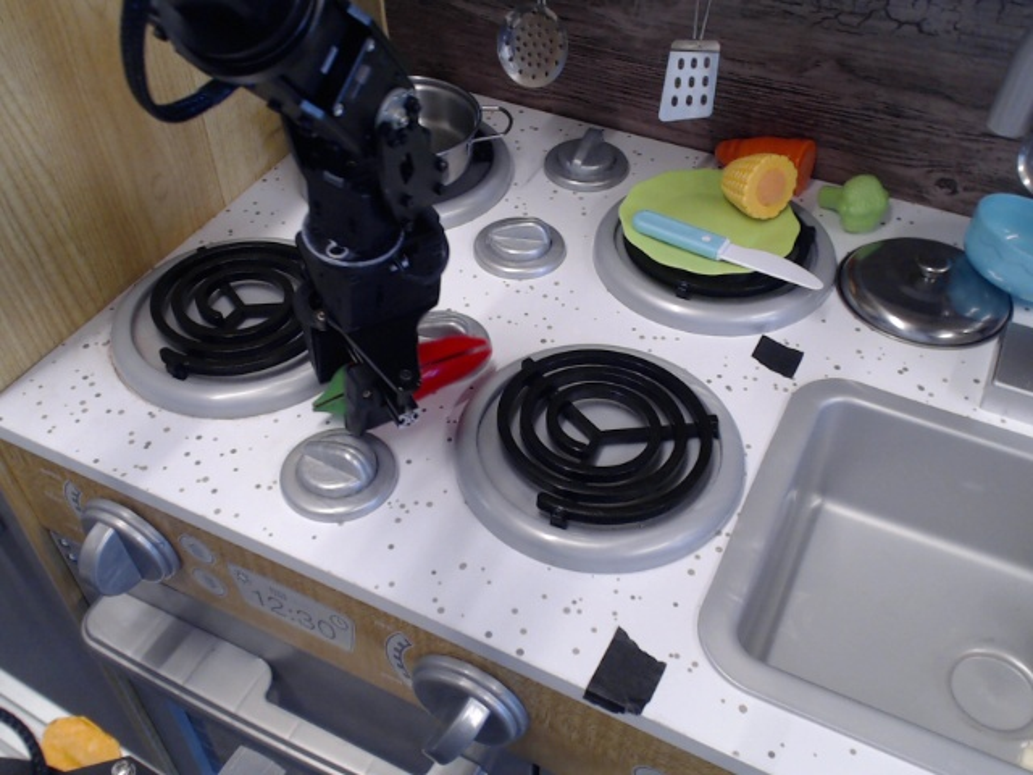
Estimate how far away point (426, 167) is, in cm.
37.4
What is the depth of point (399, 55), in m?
0.32
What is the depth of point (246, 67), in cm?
26.3
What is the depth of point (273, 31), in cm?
25.5
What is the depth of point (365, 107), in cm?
31.7
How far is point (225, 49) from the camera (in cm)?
25.8
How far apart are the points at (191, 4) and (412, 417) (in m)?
0.21
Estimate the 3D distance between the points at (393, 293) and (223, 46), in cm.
16.4
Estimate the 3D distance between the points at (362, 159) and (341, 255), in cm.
3.9
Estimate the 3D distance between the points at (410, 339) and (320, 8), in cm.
17.7
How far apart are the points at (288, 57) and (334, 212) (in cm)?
11.4
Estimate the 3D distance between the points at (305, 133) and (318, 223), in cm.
3.6
